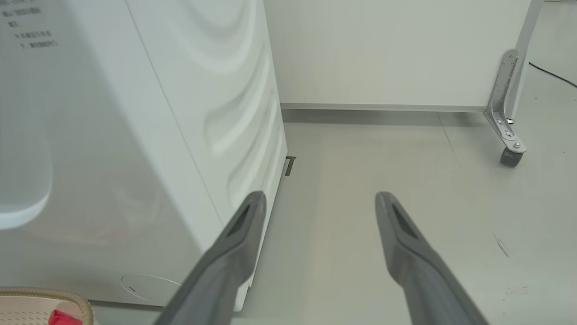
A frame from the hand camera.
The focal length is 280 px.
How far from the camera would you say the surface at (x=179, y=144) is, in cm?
26.8 centimetres
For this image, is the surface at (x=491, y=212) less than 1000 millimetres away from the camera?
yes
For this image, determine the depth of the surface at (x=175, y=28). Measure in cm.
25.8 centimetres
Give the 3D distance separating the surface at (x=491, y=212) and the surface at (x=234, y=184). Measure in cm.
51.2 centimetres
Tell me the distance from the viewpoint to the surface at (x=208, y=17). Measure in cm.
31.5 centimetres
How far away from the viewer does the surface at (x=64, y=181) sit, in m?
0.262 metres
